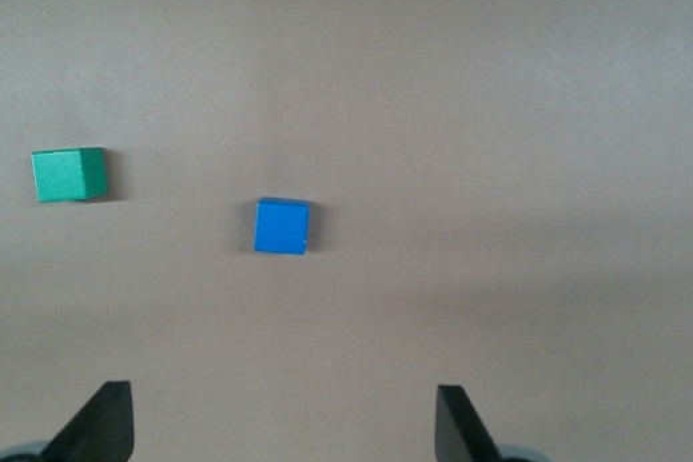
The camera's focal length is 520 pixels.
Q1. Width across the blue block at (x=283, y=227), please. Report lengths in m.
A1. 0.052 meters

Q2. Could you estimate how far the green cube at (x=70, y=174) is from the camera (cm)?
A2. 50.0 centimeters

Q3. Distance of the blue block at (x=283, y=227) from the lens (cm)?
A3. 50.2 centimeters

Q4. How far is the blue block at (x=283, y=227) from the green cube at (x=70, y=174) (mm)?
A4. 214 millimeters

